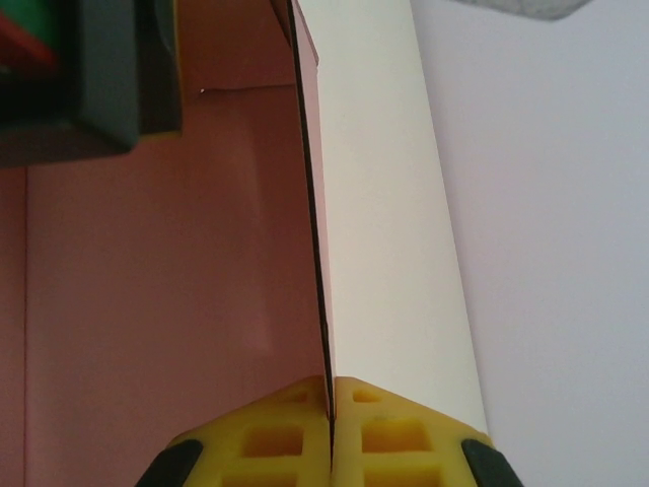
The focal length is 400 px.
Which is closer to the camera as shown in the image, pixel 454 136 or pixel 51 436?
pixel 51 436

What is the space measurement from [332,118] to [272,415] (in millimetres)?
254

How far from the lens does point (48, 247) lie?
0.136 meters

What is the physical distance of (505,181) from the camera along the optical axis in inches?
19.74

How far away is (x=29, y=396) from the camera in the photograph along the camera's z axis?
0.132 metres

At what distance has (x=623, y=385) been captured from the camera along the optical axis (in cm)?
48.2

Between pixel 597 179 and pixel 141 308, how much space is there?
0.496 m

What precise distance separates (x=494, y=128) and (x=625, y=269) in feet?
0.734

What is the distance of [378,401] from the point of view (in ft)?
0.256

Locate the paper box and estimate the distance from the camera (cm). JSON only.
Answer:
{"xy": [163, 285], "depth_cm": 13.4}

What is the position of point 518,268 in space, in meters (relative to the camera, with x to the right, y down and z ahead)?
(0.252, 0.033, 0.517)

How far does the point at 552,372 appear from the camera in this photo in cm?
52.5

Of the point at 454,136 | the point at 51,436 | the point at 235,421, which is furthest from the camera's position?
the point at 454,136

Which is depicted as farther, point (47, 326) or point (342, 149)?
point (342, 149)

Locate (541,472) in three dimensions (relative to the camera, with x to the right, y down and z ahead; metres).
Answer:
(0.309, 0.330, 0.564)

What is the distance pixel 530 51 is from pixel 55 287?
516mm

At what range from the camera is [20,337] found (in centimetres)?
13.2

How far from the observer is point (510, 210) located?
0.506 meters
